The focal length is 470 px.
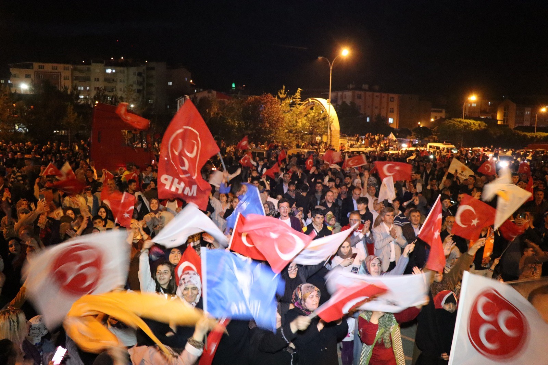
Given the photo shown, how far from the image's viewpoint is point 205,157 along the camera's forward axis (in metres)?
7.57

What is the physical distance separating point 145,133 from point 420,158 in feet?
44.2

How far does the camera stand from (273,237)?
5152mm

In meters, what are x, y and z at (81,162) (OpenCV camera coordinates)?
(-5.93, -0.62, 14.61)

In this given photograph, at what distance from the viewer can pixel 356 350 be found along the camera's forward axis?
5102 millimetres

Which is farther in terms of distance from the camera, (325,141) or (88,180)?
(325,141)

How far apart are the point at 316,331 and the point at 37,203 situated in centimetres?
764

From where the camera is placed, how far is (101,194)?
30.0 feet

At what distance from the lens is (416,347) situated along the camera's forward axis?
183 inches

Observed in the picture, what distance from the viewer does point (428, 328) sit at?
4.44 metres

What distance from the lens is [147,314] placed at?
363cm

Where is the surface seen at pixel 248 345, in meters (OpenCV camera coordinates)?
(-0.23, 1.44, 4.18)

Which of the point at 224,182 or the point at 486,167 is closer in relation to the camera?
the point at 224,182

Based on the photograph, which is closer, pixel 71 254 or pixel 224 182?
pixel 71 254

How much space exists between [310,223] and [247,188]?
136 centimetres

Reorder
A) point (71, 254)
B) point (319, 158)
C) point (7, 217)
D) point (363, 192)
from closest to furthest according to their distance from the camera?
1. point (71, 254)
2. point (7, 217)
3. point (363, 192)
4. point (319, 158)

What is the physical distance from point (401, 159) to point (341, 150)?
1259cm

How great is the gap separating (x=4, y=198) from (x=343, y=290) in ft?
24.3

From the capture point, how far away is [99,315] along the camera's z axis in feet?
13.4

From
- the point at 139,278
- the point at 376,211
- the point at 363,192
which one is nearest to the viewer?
the point at 139,278

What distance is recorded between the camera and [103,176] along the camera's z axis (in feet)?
39.8

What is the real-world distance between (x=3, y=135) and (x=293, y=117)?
24868mm

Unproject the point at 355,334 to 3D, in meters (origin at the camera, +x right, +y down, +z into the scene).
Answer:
(0.89, 1.65, 5.16)
